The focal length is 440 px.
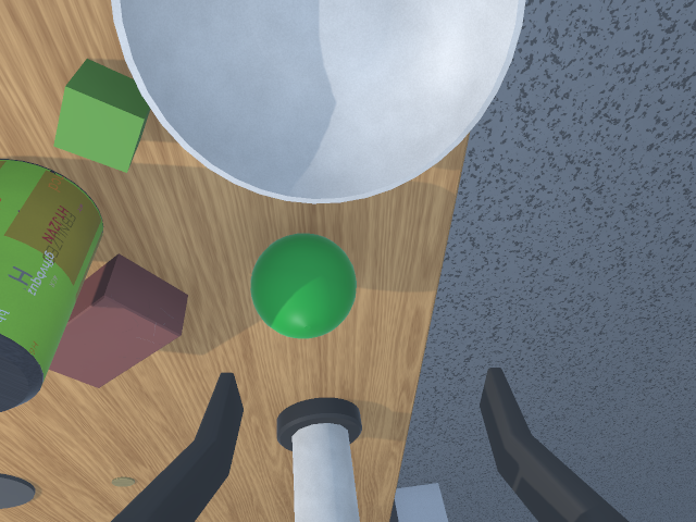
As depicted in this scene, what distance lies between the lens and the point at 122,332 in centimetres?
28.4

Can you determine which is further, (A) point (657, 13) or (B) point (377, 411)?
(A) point (657, 13)

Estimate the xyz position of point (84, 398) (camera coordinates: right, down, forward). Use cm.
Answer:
(-23.5, 12.3, 39.7)

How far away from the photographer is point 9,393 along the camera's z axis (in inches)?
7.62

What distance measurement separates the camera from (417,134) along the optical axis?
225 millimetres

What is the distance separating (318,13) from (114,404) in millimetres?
378

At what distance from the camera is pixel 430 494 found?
7.929ft

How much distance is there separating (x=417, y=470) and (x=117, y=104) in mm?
2439

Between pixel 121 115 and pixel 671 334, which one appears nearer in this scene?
pixel 121 115

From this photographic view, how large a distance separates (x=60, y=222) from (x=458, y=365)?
1554 millimetres

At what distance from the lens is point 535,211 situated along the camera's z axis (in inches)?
44.75

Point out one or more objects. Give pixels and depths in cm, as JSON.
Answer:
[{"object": "bowl", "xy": [319, 85], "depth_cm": 22.4}, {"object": "block", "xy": [117, 322], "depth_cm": 27.7}, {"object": "coin", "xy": [123, 482], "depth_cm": 52.3}, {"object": "cube", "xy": [101, 116], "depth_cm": 19.4}, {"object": "ball", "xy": [303, 285], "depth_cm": 24.9}]

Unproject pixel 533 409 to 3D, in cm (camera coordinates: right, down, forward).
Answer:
(81.9, 65.6, 196.3)

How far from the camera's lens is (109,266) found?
0.283 metres

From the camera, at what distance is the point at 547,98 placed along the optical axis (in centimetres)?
91.9

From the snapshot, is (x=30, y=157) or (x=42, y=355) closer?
(x=42, y=355)

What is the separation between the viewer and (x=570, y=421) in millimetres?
2108

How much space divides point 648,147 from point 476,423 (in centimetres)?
138.1
